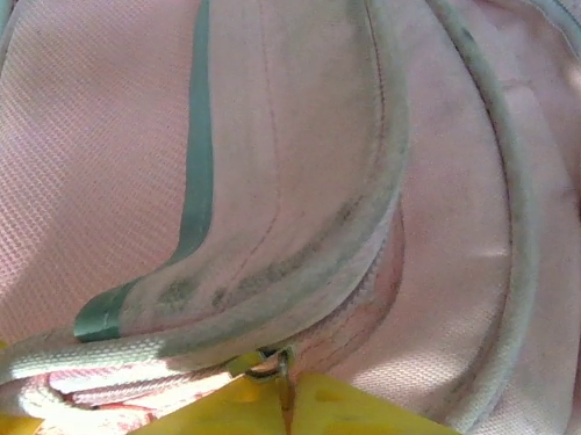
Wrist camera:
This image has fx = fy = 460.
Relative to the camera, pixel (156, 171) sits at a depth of 146 millimeters.
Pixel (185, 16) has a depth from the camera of 166 millimeters.
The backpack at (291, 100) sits 147 millimeters from the camera.
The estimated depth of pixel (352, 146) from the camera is 135 millimeters.
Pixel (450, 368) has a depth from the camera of 128 millimeters.
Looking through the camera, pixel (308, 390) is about 81 millimeters away.
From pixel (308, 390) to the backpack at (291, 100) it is 95 millimeters.
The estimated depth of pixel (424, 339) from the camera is 130 millimeters.
